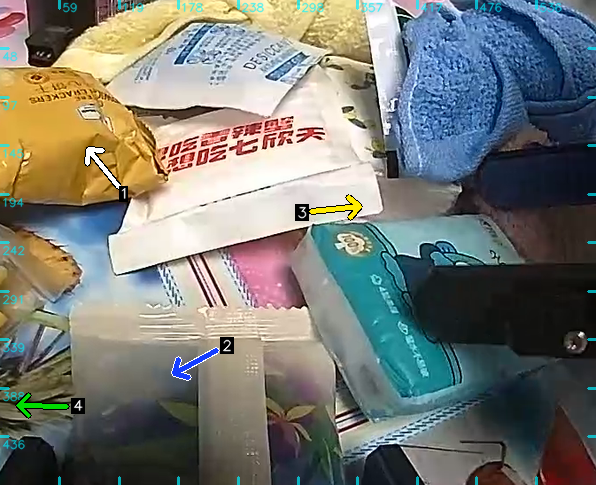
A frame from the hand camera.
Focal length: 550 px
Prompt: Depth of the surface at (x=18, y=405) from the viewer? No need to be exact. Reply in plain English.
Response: The distance from the camera to the surface at (x=18, y=405) is 12 cm.

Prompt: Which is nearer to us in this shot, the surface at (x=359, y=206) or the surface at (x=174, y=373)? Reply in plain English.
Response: When the surface at (x=359, y=206) and the surface at (x=174, y=373) are compared by distance to the camera, the closer is the surface at (x=174, y=373).

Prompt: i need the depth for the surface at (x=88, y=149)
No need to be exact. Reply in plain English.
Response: Seen from the camera, the surface at (x=88, y=149) lies at a depth of 14 cm.

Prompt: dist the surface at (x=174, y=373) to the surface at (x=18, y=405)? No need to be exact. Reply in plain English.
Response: From the surface at (x=174, y=373) to the surface at (x=18, y=405) it is 4 cm.

